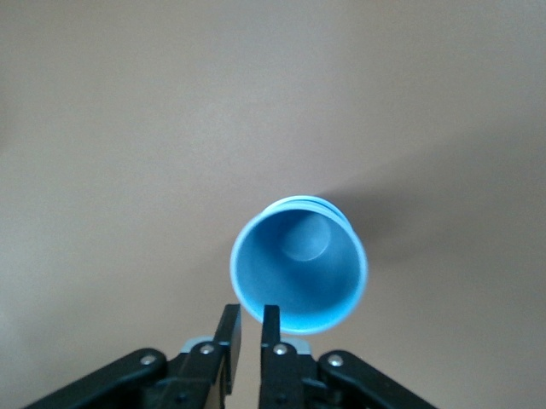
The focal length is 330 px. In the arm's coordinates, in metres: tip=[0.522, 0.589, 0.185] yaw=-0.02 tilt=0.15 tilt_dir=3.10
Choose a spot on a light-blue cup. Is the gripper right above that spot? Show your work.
Light-blue cup: pixel (299, 256)
Going straight down, the gripper lands at: (289, 245)
Error right in the picture ≈ 0.010 m
Error up in the picture ≈ -0.011 m
Picture right, in the arm's axes = (cos(yaw), sin(yaw)) = (cos(-0.02), sin(-0.02)) = (1.000, -0.020)
Picture up, in the arm's axes = (-sin(yaw), cos(yaw)) = (0.020, 1.000)
Move = error right × picture right + error up × picture up = 0.010 × (1.000, -0.020) + (-0.011) × (0.020, 1.000) = (0.010, -0.011) m
Target = tip + move = (0.522, 0.589) + (0.010, -0.011) = (0.532, 0.578) m
Length of the move = √(0.010² + (-0.011)²) = 0.015 m
Lined up (within 0.02 m)? 0.015 < 0.02, so yes
